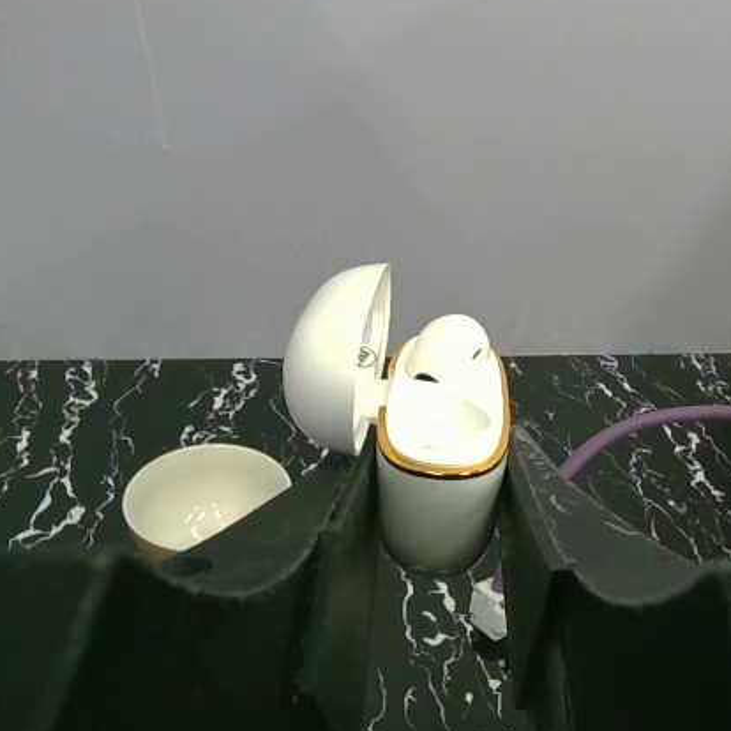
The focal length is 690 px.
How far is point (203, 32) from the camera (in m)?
0.604
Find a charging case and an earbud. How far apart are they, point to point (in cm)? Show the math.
Charging case: at (442, 429), depth ≈ 11.3 cm
Earbud: at (451, 346), depth ≈ 13.1 cm
Offset in the image plane ≈ 1.4 cm
Depth offset = 13.1 − 11.3 = 1.8 cm
Total distance = √(offset in the image plane² + depth offset²) = √(1.4² + 1.8²) = 2.3 cm
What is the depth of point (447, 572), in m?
0.122
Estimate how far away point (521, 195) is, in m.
0.762
